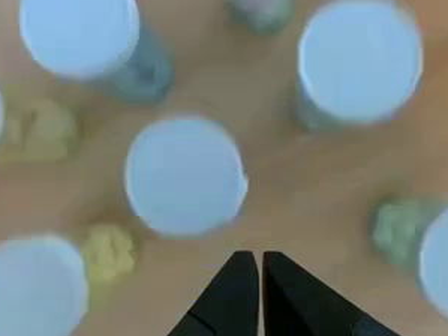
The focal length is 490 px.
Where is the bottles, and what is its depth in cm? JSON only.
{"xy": [185, 176], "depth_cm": 10.9}
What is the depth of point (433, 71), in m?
0.16
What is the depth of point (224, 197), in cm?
10.8
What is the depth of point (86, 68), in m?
0.11
